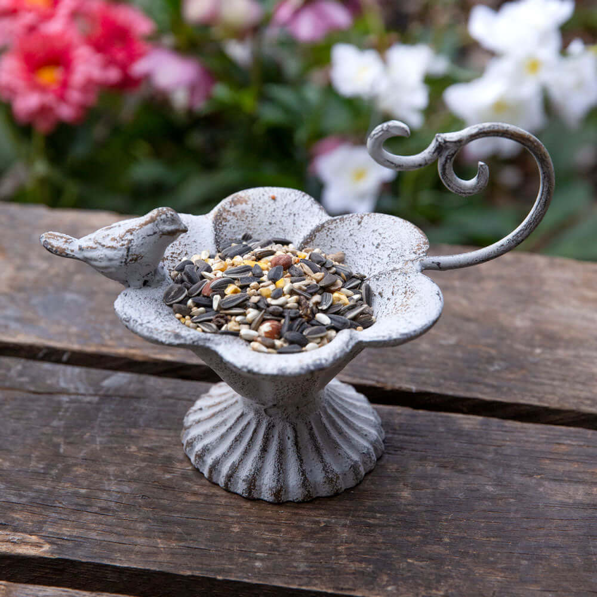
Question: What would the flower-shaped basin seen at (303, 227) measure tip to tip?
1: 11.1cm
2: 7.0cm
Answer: 1

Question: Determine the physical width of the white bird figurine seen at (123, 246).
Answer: 2.2cm

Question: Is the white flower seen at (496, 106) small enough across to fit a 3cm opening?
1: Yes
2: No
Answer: 2

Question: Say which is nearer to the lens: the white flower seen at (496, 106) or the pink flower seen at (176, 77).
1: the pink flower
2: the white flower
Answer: 2

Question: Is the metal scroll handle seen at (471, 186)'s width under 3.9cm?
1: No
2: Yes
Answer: 1

